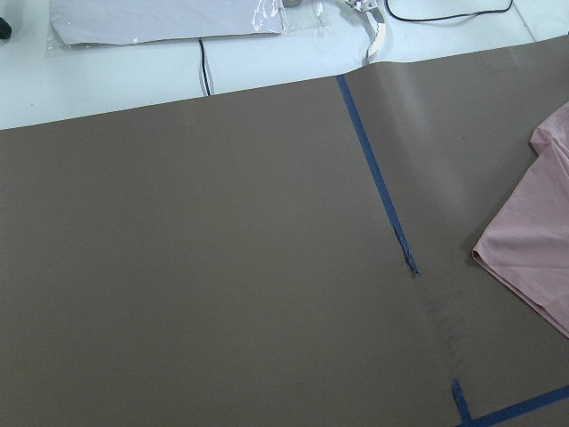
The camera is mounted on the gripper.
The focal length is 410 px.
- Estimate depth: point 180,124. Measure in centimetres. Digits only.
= 46.0
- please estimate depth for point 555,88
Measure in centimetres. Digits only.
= 53.3
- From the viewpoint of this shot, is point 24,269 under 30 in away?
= Yes
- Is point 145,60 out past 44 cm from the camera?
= Yes
